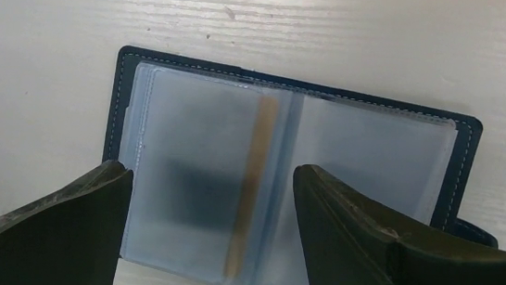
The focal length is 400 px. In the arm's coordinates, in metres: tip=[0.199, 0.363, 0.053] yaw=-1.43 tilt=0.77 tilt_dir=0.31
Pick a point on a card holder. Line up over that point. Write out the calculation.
Card holder: at (216, 125)
Going straight down, the gripper lands at: (224, 155)
Offset right in the picture ≈ -0.004 m
Offset up in the picture ≈ 0.013 m
Picture right, in the arm's axes = (cos(yaw), sin(yaw)) = (cos(-1.43), sin(-1.43)) = (0.140, -0.990)
Picture up, in the arm's axes = (-sin(yaw), cos(yaw)) = (0.990, 0.140)
Move = offset right × picture right + offset up × picture up = -0.004 × (0.140, -0.990) + 0.013 × (0.990, 0.140) = (0.012, 0.006) m
Goal = tip + move = (0.199, 0.363) + (0.012, 0.006) = (0.211, 0.369) m
Distance to move = √(0.012² + 0.006²) = 0.013 m
Lined up before moving (within 0.02 m)? 0.013 < 0.02, so yes
